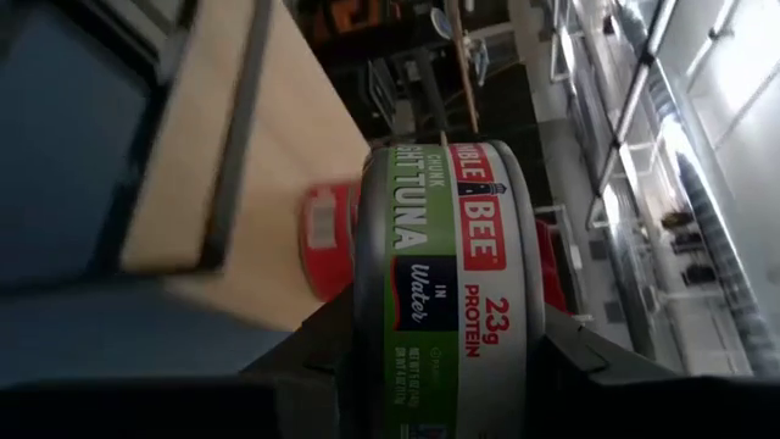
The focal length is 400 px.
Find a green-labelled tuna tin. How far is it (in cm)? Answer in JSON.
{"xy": [451, 300], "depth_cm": 7.1}
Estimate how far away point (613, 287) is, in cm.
411.7
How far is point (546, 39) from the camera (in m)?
4.716
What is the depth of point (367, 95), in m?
2.131
